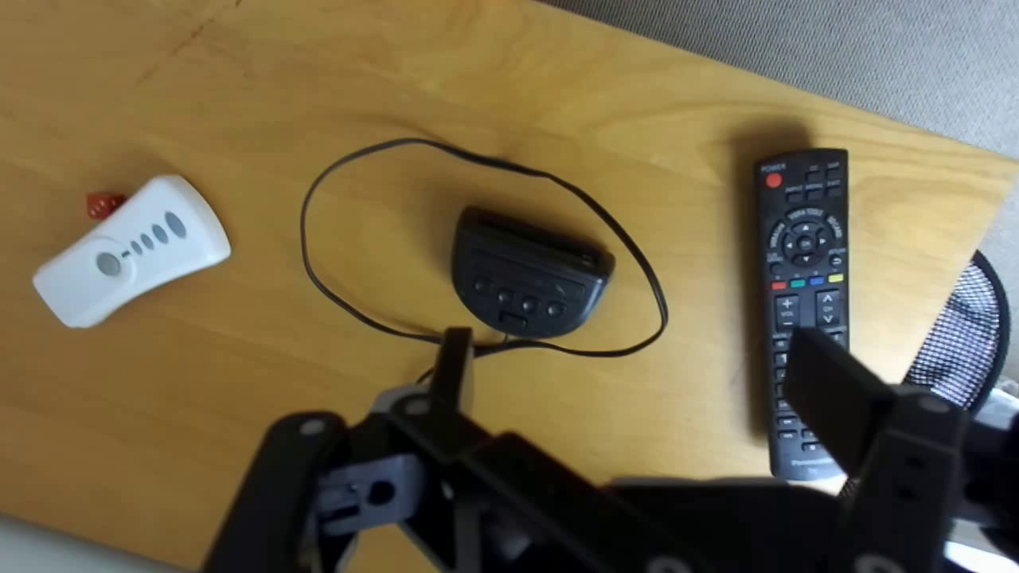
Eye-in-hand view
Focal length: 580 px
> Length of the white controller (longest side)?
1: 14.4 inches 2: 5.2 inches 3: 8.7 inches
2
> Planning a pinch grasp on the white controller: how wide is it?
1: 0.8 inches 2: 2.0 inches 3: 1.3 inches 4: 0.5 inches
2
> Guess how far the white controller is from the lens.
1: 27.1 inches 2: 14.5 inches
2
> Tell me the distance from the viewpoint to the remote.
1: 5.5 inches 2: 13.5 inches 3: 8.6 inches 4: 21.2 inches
2
